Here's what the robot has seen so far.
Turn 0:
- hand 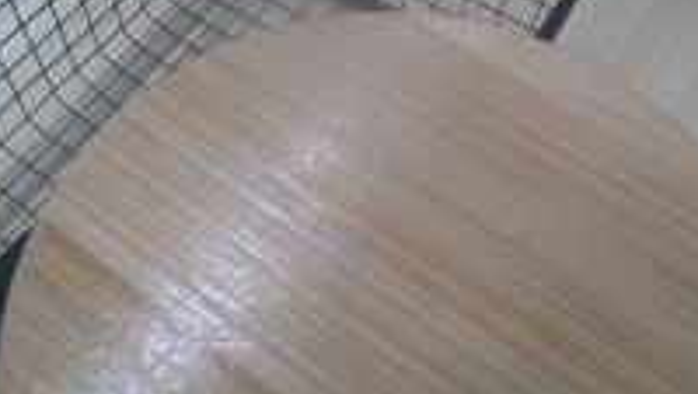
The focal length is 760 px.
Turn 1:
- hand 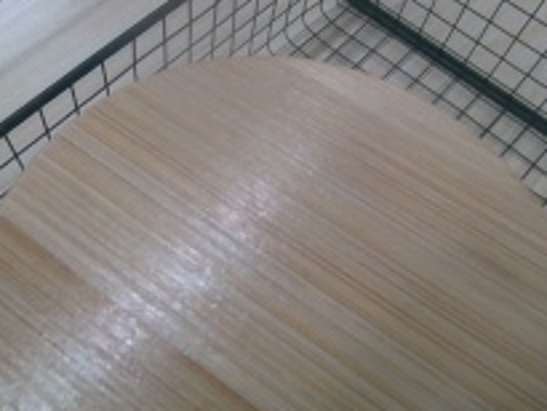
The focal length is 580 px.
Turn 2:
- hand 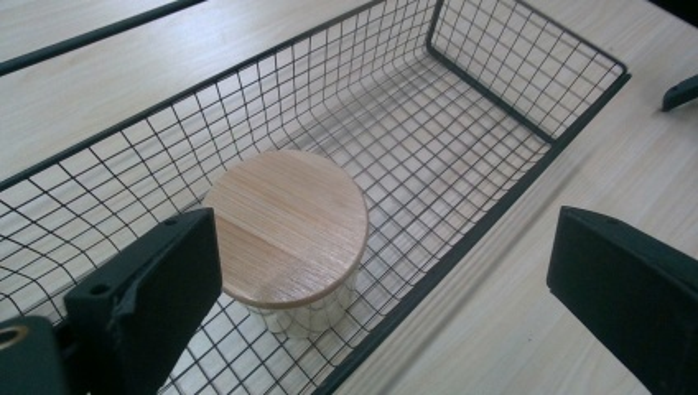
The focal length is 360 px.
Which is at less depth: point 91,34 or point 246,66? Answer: point 91,34
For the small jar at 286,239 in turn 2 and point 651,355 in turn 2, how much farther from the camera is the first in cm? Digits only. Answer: 7.0
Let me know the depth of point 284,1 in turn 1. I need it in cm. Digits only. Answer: 29.7
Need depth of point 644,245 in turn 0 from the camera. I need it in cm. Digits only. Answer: 7.0
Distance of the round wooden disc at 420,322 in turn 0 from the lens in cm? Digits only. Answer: 6.5
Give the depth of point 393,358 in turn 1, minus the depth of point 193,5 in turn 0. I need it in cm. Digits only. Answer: -25.2
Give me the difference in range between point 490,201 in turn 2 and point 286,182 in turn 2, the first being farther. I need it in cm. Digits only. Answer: 11.0
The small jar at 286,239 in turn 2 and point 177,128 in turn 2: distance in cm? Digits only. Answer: 18.0
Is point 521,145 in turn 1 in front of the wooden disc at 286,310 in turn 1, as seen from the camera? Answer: no
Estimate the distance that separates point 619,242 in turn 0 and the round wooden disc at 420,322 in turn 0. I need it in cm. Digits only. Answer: 2.0
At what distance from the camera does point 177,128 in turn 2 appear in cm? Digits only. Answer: 26.5
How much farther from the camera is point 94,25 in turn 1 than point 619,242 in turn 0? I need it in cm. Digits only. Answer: 20.8
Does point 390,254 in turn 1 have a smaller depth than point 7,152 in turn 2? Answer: yes
